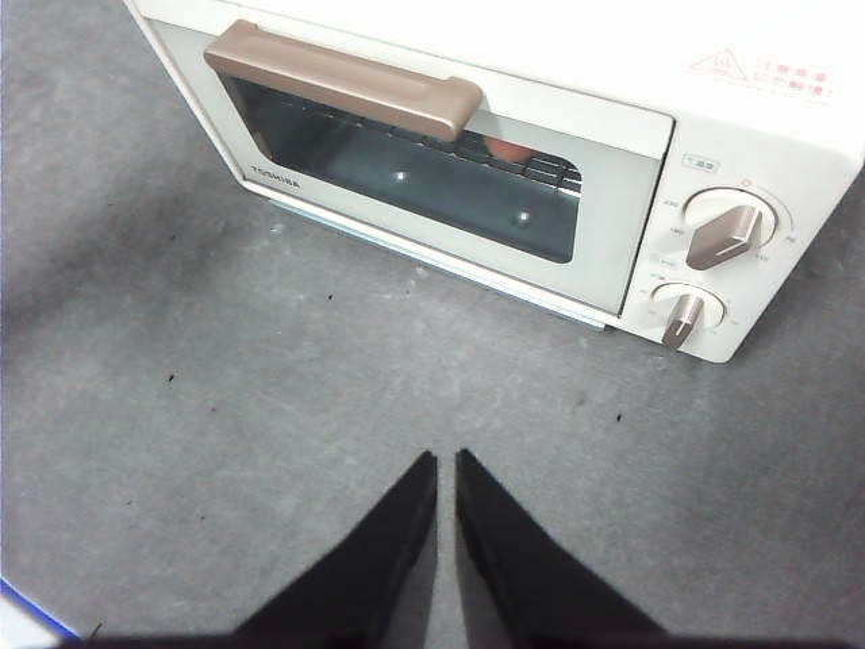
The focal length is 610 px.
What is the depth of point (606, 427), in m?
0.38
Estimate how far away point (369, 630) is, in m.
0.07
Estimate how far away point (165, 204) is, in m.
0.51
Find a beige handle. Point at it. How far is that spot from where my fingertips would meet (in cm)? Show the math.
Where the fingertips would meet: pixel (448, 468), depth: about 12.3 cm
Beige handle: pixel (345, 83), depth: about 26.8 cm
Forward = object depth - fingertip depth = 26.8 - 12.3 = 14.5 cm
Right of the fingertips: about -4.4 cm
Down from the fingertips: about -13.5 cm
Distance = sqrt(forward^2 + right^2 + down^2) = sqrt(14.5^2 + (-4.4)^2 + (-13.5)^2) = 20.3 cm
